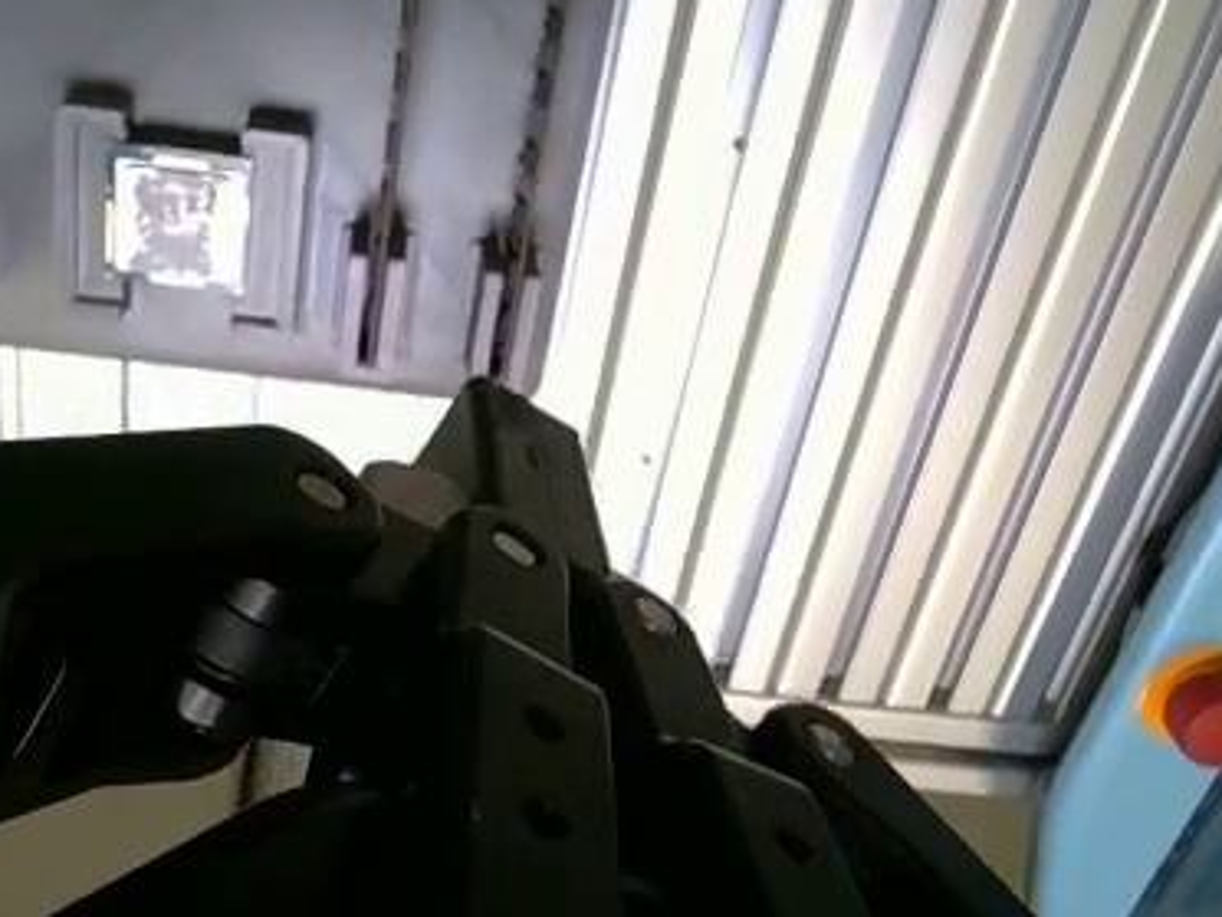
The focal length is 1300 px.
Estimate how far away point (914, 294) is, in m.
0.37
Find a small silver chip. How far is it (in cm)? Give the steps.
Location: (179, 202)
Edges: (108, 211), (248, 225)
Size in the image = sqrt((248 - 108)^2 + (225 - 211)^2) = 141 px
True size: about 3.7 cm
Depth = focal length * true size / size in the image = 1300 * 3.7 / 141 = 34.1 cm
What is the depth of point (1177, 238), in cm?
36.7
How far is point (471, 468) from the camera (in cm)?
14.0
